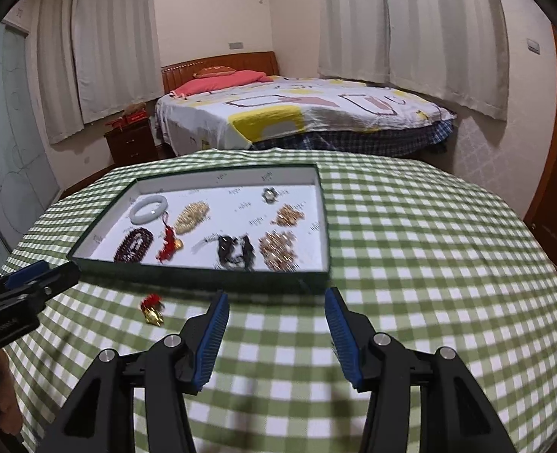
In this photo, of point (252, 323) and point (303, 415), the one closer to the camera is point (303, 415).
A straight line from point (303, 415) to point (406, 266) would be 17.7 centimetres long.
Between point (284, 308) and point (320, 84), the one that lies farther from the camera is point (320, 84).
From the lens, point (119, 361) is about 5.7 centimetres away.
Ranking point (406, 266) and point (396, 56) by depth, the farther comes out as point (396, 56).
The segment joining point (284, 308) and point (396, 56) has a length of 183.0 centimetres.
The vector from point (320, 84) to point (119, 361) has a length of 177.3 centimetres.
